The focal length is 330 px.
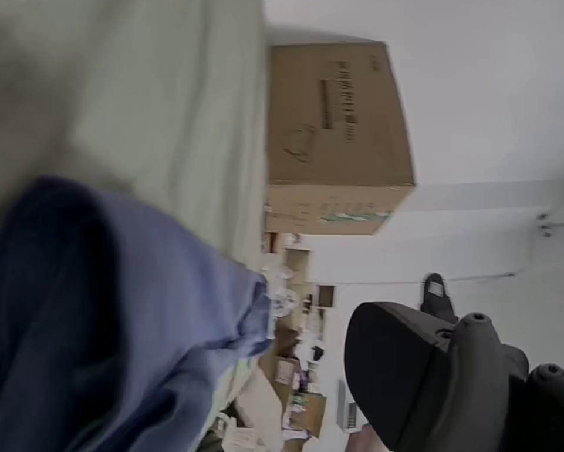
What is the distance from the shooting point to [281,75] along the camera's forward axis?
1.159 m

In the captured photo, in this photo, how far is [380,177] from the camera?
3.421 feet

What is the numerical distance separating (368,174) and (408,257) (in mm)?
2469

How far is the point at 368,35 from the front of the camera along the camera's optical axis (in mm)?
1176

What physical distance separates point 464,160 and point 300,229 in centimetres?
140.0

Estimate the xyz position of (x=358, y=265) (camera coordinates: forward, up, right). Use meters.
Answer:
(3.285, -0.392, 0.752)

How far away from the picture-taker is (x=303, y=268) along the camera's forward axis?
7.154 feet

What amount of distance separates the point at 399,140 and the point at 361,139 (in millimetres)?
133

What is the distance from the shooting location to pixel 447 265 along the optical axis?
3240 mm

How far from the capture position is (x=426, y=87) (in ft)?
4.811

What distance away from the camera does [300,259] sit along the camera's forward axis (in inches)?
84.66

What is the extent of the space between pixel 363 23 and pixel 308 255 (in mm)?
1437

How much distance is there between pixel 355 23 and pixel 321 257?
2.415 metres

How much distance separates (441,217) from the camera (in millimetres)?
3013

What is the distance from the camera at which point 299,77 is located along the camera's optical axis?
3.795 feet

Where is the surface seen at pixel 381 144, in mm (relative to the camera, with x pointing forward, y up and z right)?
(1076, 248, 339)

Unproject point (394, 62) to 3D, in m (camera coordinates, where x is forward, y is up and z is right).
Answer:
(1.311, 0.659, 0.528)

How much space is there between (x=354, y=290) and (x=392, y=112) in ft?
7.855
